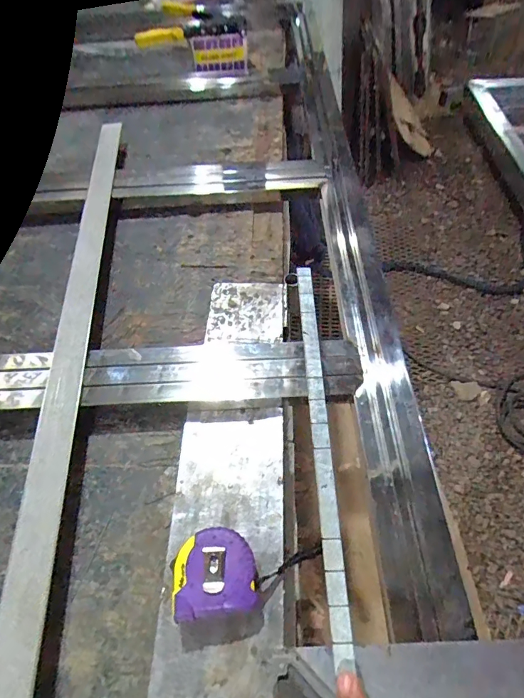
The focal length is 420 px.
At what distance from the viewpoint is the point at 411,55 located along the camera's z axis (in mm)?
2061

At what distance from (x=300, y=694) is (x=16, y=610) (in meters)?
0.24

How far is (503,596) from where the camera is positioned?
3.454 ft

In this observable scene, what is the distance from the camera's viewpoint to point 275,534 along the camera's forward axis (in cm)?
41.2

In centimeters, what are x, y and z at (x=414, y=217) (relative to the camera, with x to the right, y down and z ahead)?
(65.2, -56.1, 181.1)

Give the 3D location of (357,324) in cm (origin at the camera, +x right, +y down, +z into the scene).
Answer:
(11.8, -3.0, 52.3)

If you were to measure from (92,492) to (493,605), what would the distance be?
107.0cm

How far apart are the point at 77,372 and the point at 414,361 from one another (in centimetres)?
122.1

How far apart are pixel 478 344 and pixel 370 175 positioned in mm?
910

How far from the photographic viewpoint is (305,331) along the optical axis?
0.44m

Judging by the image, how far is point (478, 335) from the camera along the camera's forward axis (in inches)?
58.99

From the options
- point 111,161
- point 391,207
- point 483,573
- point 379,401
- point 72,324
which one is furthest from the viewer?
point 391,207

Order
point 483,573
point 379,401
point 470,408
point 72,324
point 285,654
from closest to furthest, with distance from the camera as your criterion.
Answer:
point 285,654 < point 379,401 < point 72,324 < point 483,573 < point 470,408

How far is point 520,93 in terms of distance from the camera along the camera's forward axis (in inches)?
79.44

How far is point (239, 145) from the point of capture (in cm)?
81.1

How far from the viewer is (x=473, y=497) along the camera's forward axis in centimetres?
119.9

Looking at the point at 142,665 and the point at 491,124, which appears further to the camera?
the point at 491,124

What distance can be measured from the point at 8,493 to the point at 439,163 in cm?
215.4

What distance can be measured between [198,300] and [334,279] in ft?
0.63

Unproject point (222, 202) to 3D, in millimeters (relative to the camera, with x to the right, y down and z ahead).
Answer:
(-66, -245, 708)

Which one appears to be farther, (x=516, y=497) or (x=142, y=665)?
(x=516, y=497)

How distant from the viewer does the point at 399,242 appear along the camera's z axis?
1753mm

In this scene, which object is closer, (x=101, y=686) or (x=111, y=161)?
(x=101, y=686)
